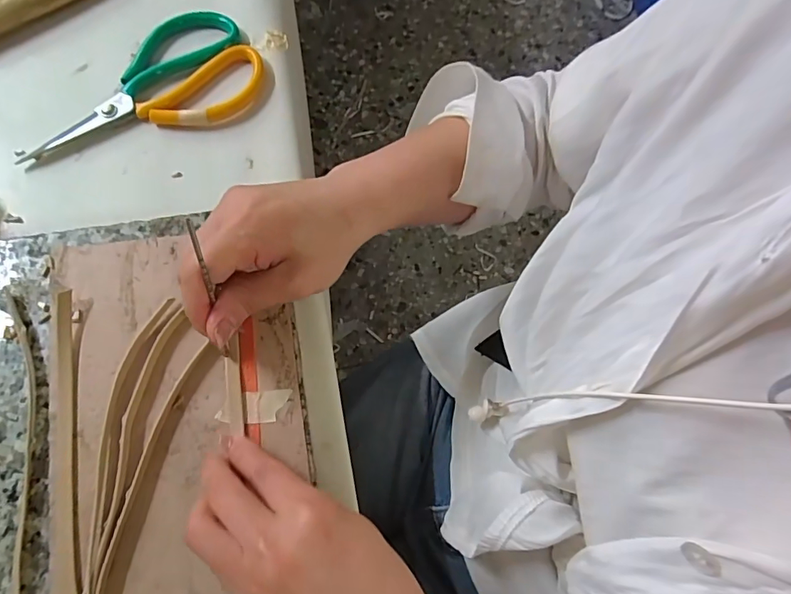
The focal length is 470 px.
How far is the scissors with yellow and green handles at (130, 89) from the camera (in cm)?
36.9
